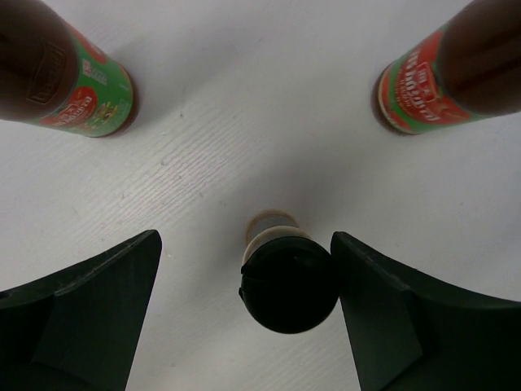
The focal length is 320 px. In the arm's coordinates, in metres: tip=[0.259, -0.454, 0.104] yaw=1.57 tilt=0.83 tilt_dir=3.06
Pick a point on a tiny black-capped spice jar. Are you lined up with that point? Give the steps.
Tiny black-capped spice jar: pixel (288, 291)
Spot straight below the gripper: (240, 218)
Error right in the image ≈ 0.015 m
Error up in the image ≈ -0.017 m
Image right, in the arm's axes = (cos(yaw), sin(yaw)) = (cos(1.57), sin(1.57)) = (0.001, 1.000)
Image up, in the arm's axes = (-sin(yaw), cos(yaw)) = (-1.000, 0.001)
Move = error right × image right + error up × image up = 0.015 × (0.001, 1.000) + (-0.017) × (-1.000, 0.001) = (0.017, 0.015) m
Goal = tip + move = (0.259, -0.454) + (0.017, 0.015) = (0.276, -0.439) m
Distance to move = √(0.017² + 0.015²) = 0.023 m
Lined up (within 0.02 m)? 0.023 ≥ 0.02, so no
